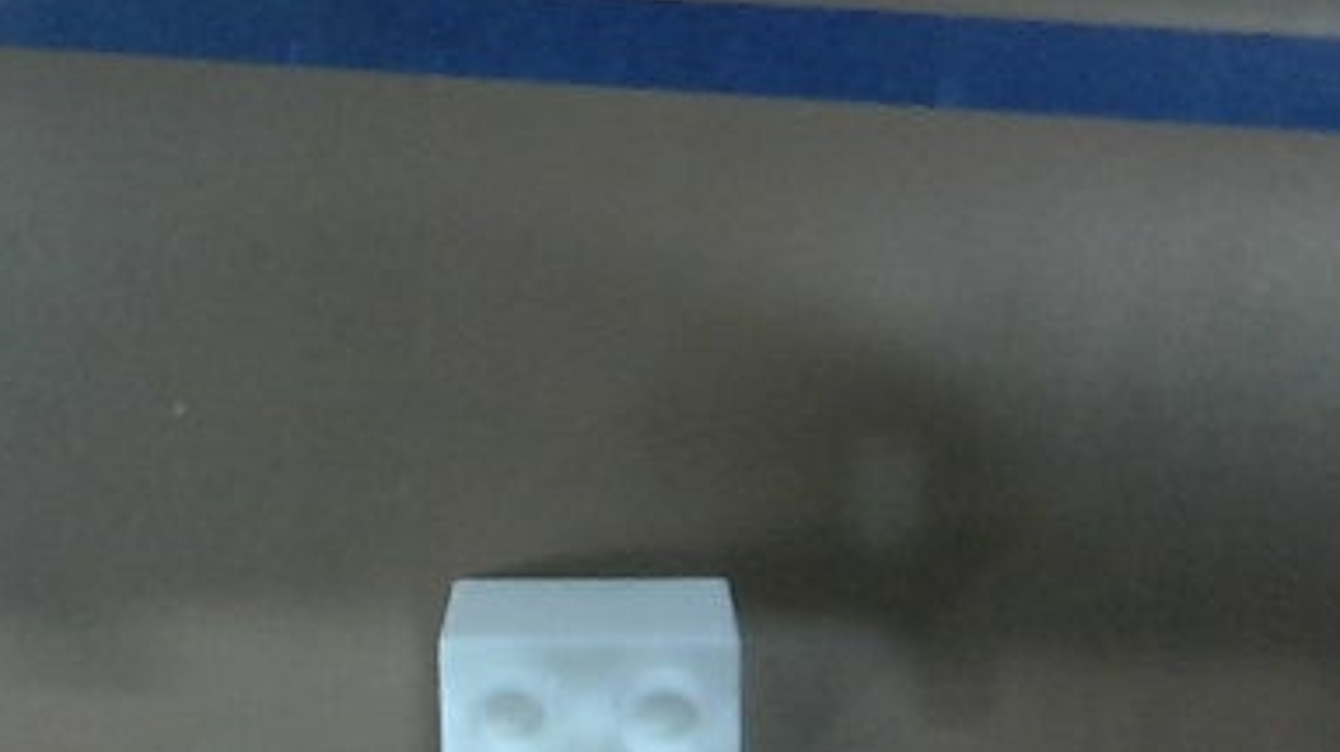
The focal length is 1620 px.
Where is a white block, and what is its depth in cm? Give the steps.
Location: (593, 694)
Opposite edges: (442, 746), (739, 746)
Size in pixels = 739 − 442 = 297 px
True size ≈ 3.1 cm
Depth = focal length × true size / size in pixels = 1620 × 3.1 / 297 = 16.9 cm
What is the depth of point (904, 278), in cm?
18.0
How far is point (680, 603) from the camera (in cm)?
18.0
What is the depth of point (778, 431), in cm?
18.5
